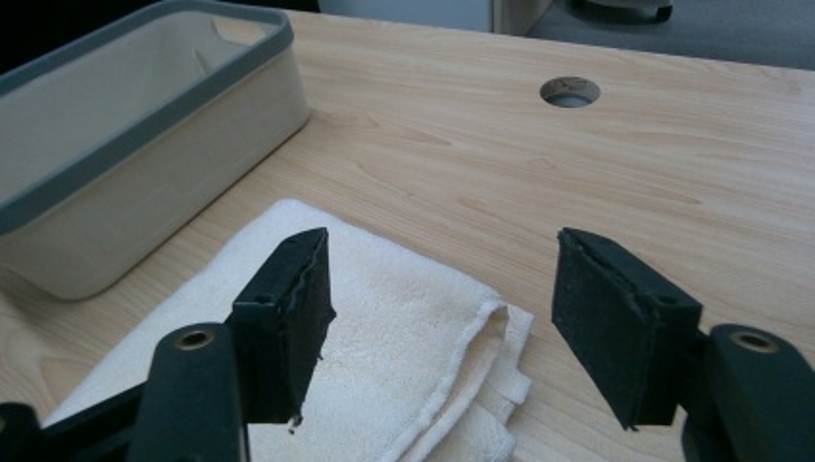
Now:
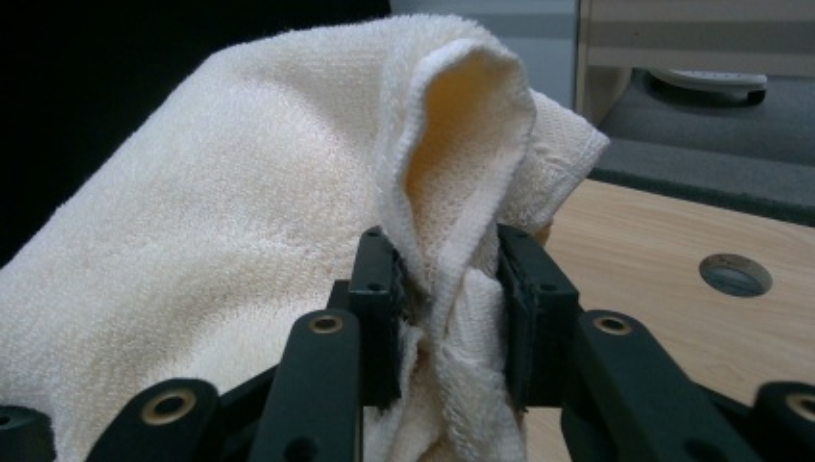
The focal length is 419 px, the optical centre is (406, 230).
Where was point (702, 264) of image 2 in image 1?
[544, 87]
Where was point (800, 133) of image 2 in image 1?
[698, 47]
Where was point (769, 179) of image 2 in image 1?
hidden
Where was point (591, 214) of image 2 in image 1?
[451, 56]
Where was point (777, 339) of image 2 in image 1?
[592, 135]
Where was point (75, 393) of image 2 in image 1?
out of view
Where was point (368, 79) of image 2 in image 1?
out of view
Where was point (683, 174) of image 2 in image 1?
hidden
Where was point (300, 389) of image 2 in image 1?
on the gripper
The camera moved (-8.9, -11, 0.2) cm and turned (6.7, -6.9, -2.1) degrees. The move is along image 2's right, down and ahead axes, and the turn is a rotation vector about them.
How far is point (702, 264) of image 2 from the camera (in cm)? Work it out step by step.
Same point in image 1: (544, 87)
Lens distortion: small
Without the rotation = (544, 87) rotated by (-6.7, 6.9, 2.1) degrees = (601, 140)
Parallax in y = 140 − 264 = -124 px
Pixels from centre = 140 − 230 = -90 px
Depth = (focal length × move down − pixels from centre × move ahead) ÷ parallax = (419 × (-11) − (-90) × 0.2) ÷ (-124) = (-4609 − (-18)) ÷ (-124) = -4591 ÷ (-124) = 37.0 cm
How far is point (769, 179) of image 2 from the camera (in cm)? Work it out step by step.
Same point in image 1: hidden, so can't triangulate
Depth by eye ≈ 121.3 cm
